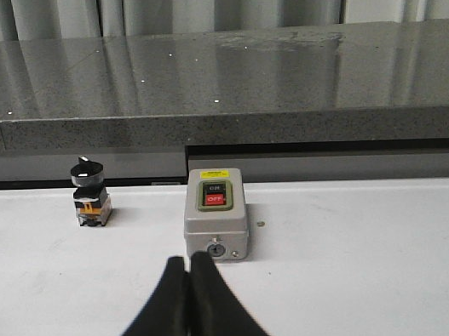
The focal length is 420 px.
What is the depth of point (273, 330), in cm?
32.2
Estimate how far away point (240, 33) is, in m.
0.985
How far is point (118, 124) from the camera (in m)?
0.495
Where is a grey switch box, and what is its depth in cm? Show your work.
Pixel: (215, 219)
Edges: (185, 214), (245, 214)
Span in pixels = 245 - 185 = 60 px
True span ≈ 5.5 cm
Depth = focal length · true span / span in pixels = 420 · 5.5 / 60 = 38.5 cm
